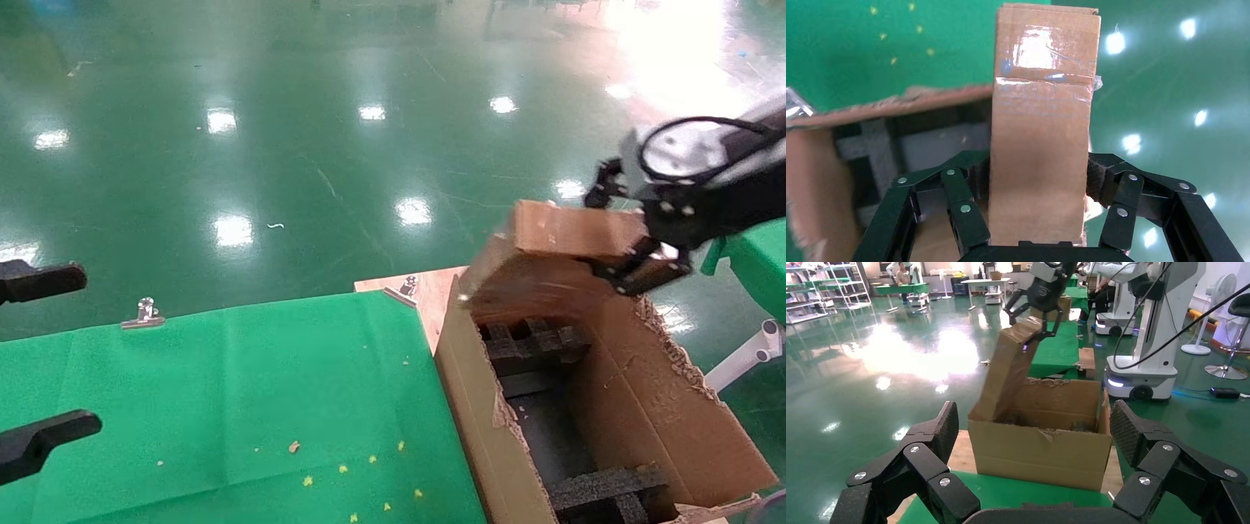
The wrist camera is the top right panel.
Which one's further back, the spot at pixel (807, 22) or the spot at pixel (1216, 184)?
spot at pixel (1216, 184)

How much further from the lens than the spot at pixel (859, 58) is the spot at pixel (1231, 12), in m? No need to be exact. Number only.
0.23

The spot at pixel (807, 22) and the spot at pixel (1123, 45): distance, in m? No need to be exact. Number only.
0.67

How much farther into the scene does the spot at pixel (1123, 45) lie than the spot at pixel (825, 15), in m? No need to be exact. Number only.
0.17

